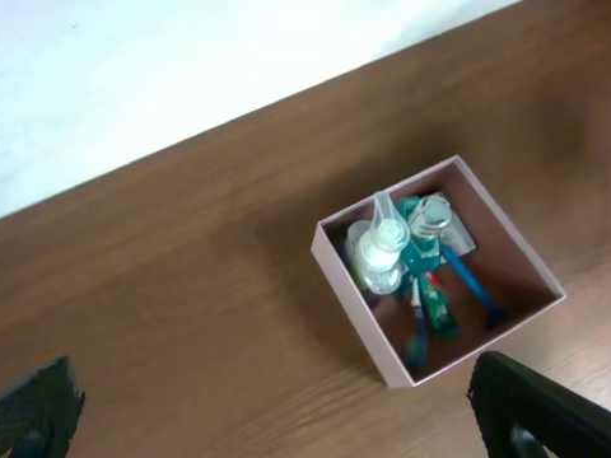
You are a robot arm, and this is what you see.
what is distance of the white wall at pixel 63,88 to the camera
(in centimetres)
42.6 cm

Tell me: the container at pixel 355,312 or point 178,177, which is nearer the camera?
The container at pixel 355,312

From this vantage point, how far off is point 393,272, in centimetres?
43.6 cm

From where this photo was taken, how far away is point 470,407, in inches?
19.0 in

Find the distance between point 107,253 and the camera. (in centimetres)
52.9 cm

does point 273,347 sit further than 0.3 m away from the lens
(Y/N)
Y

